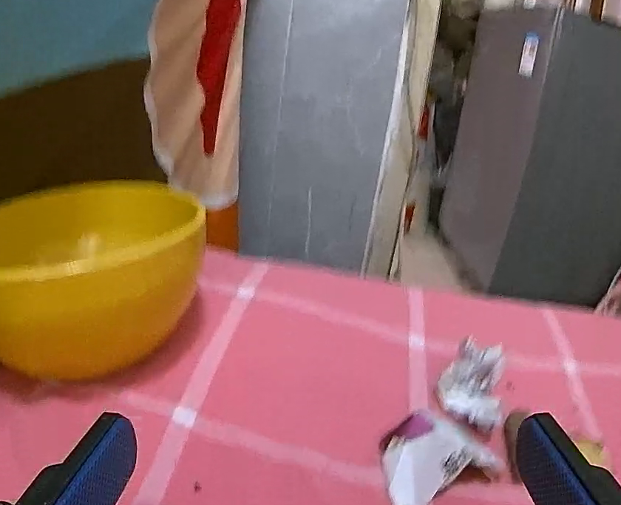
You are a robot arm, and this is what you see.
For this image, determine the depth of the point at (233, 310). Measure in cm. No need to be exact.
25 cm

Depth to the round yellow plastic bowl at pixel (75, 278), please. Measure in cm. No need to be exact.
14 cm

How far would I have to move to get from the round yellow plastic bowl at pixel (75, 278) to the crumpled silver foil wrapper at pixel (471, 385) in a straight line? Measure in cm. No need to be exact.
19 cm

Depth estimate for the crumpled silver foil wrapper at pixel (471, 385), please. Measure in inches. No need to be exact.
8 in

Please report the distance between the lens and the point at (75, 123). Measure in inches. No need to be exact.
10 in

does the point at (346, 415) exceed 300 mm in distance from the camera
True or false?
False

